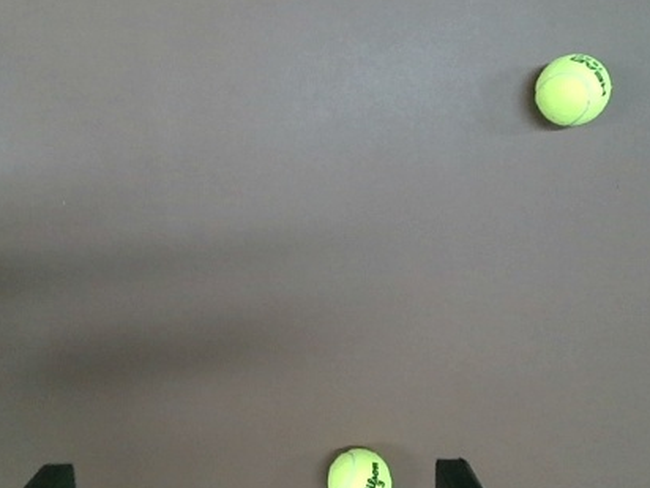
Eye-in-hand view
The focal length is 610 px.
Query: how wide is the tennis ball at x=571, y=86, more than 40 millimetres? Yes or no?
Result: Yes
